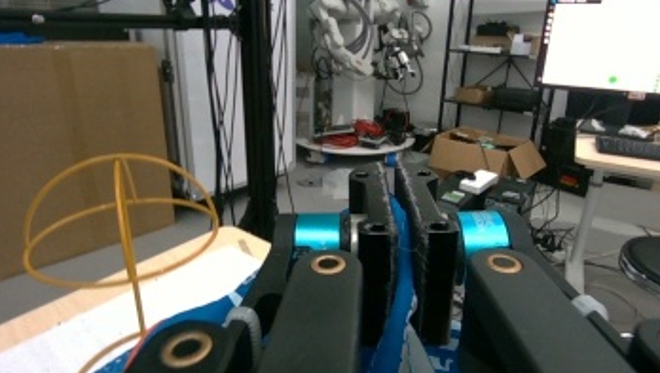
At what distance from the camera does the spot at <93, 142> appear?

5.7 ft.

Give an estimate of the distance between the spot at <21, 252> and the spot at <93, 142>.

1.7 ft.

So how far away from us is the spot at <604, 264> in this picture?

6.0 ft.

Checking: how far is the spot at <234, 86> from my camera right now?

5.7 ft.

Please report the distance between the lens and the spot at <21, 252>.

5.6 ft.

Say which is nearer to the lens: the spot at <556, 364> or the spot at <423, 118>.

The spot at <556, 364>.

Tell me the distance between the camera and the spot at <480, 36>.

9.6 ft.

